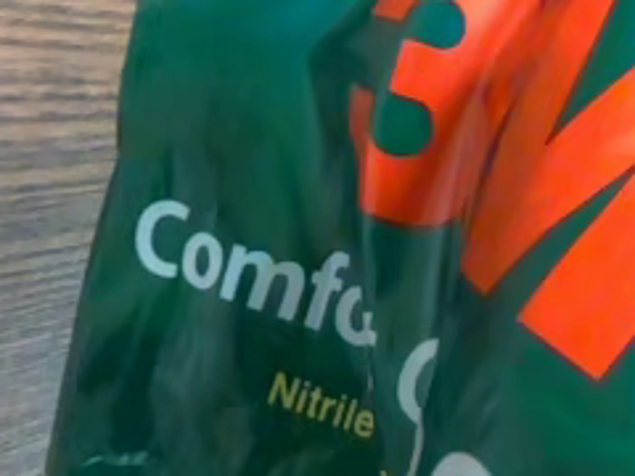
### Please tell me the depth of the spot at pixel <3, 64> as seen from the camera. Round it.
The depth is 6 in.

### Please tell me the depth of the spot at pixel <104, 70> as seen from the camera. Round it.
The depth is 6 in.

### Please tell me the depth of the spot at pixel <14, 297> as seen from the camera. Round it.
The depth is 6 in.

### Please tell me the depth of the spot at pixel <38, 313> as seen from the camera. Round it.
The depth is 6 in.

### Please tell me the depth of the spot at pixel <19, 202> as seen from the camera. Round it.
The depth is 6 in.

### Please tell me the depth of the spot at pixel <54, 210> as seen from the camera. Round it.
The depth is 6 in.

